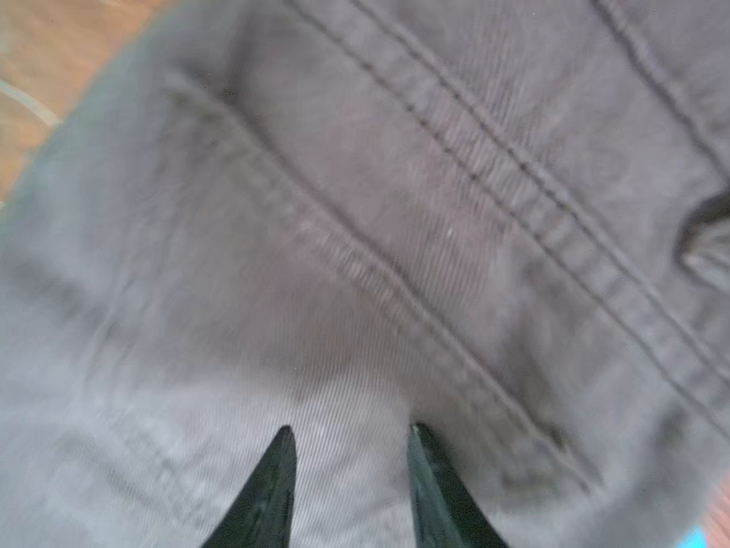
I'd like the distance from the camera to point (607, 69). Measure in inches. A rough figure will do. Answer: 3 in
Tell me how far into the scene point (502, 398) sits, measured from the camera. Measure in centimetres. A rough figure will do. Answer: 10 cm
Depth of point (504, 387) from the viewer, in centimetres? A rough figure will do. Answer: 10 cm
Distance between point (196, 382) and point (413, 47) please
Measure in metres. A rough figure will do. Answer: 0.13 m
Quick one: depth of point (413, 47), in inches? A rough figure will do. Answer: 3 in
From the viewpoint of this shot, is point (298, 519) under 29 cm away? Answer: yes
